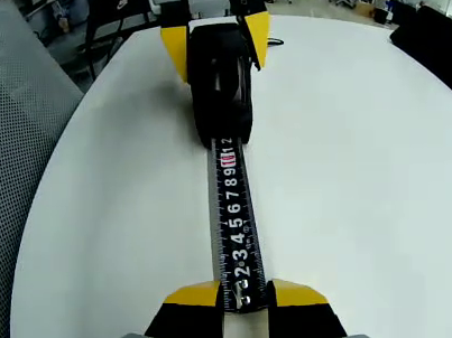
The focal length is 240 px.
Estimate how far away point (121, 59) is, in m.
0.337
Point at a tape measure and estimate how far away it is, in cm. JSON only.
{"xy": [238, 245], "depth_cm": 12.6}
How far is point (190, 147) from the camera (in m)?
0.196
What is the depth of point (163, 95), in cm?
25.0
